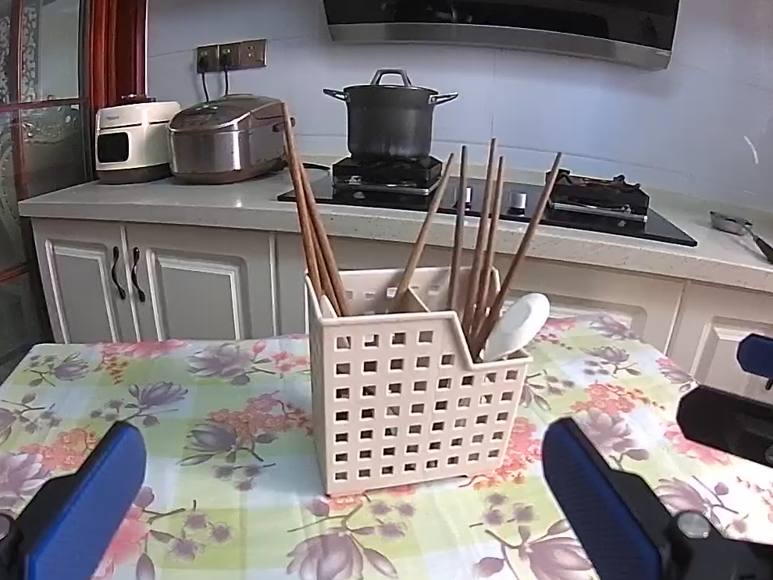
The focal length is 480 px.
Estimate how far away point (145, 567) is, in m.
0.259
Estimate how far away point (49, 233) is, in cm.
109.4
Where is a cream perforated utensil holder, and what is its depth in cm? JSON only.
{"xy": [404, 409], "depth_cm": 31.1}
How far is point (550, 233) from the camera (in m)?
0.721
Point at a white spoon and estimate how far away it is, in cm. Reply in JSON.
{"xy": [521, 321], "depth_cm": 33.0}
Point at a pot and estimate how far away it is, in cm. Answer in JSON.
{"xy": [386, 116], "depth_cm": 95.1}
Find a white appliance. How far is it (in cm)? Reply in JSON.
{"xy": [131, 134], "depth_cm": 116.3}
